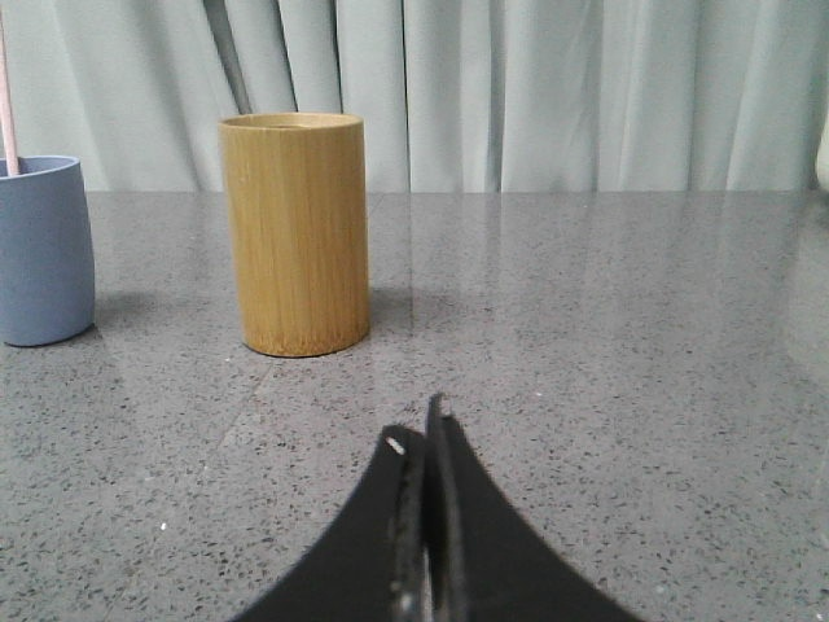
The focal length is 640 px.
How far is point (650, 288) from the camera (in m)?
0.463
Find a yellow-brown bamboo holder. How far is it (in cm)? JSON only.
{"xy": [294, 169], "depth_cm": 33.1}
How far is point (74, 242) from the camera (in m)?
0.386
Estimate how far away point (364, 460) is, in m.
0.279
